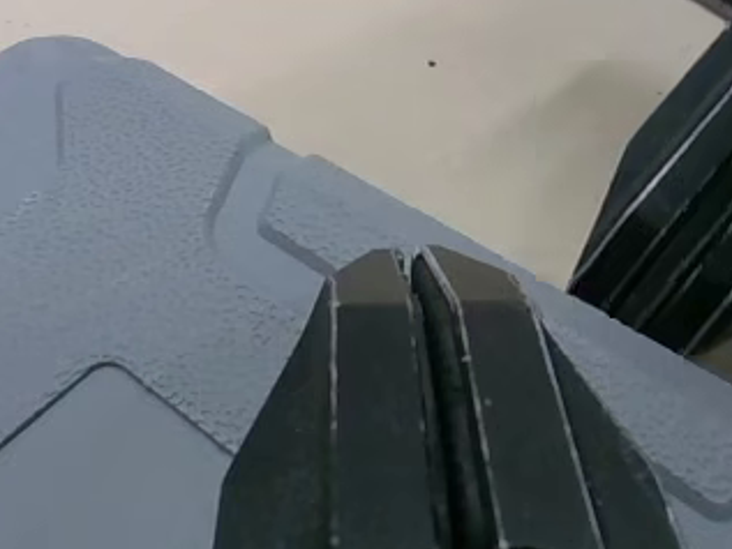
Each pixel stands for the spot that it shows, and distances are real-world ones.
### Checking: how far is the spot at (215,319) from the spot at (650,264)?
6.7 cm

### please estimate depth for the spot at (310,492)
6.0 cm

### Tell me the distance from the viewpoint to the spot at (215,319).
11.5 cm

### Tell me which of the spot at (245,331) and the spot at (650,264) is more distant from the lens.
The spot at (650,264)

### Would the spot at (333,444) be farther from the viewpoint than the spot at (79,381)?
No

